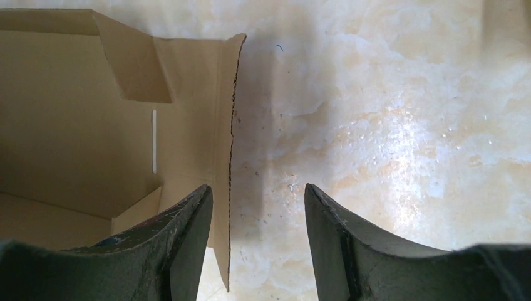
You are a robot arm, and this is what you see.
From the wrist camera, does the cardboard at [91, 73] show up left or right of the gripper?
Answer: Left
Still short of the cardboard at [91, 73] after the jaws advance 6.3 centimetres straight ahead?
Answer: Yes
